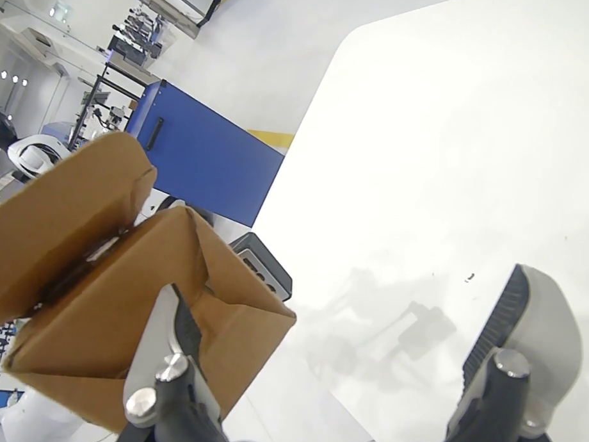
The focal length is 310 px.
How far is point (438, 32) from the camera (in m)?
0.463
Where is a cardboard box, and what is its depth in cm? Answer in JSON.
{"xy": [34, 260], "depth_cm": 9.0}
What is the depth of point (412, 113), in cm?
45.1
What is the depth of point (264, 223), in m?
0.633
